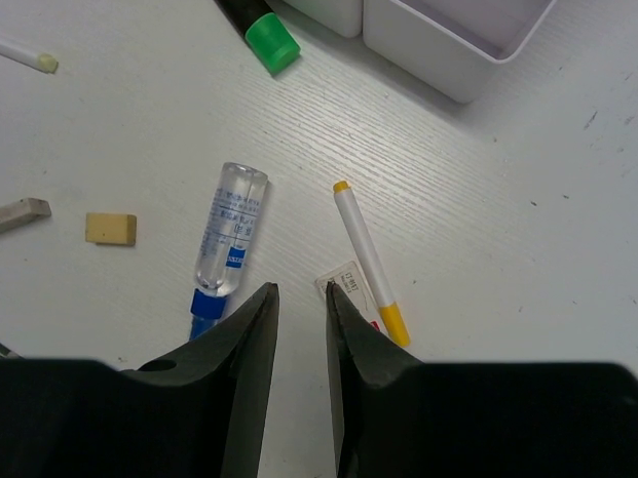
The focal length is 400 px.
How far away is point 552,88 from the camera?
27.9 centimetres

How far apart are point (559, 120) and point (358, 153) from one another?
14.1 centimetres

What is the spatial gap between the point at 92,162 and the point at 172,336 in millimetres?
146

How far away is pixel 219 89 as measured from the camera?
299 mm

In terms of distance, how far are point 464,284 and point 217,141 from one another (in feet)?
0.679

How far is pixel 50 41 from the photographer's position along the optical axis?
1.021 ft

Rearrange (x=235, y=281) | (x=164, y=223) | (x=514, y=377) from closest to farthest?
(x=514, y=377) < (x=235, y=281) < (x=164, y=223)

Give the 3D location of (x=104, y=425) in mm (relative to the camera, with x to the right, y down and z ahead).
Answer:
(-21, 18, 38)

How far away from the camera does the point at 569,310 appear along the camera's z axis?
0.903ft

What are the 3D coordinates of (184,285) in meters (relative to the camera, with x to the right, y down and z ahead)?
(-0.100, 0.035, 0.299)

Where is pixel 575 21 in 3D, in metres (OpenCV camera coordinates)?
(0.178, -0.151, 0.278)

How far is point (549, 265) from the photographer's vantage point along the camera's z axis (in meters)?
0.277

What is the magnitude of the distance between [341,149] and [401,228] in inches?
2.79

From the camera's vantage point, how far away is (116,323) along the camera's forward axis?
0.993 ft

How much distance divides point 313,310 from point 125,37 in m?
0.251

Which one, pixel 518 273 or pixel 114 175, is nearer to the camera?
pixel 518 273

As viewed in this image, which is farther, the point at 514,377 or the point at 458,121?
the point at 458,121

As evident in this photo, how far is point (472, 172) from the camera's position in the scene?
11.13 inches

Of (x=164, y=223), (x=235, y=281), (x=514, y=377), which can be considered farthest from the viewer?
(x=164, y=223)

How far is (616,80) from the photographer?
10.85 inches

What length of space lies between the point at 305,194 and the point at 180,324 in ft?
0.442

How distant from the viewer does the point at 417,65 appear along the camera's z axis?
0.269 m
